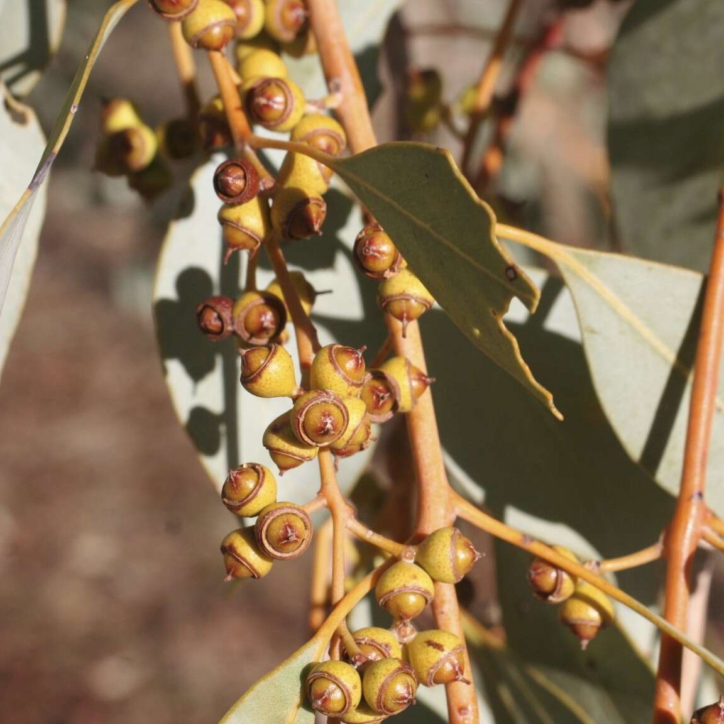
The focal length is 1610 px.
1. I'd like to know the width of the gum nut cluster at <268, 526>.
0.7 inches.
2. the depth at the gum nut cluster at <268, 526>?
9.7 inches.
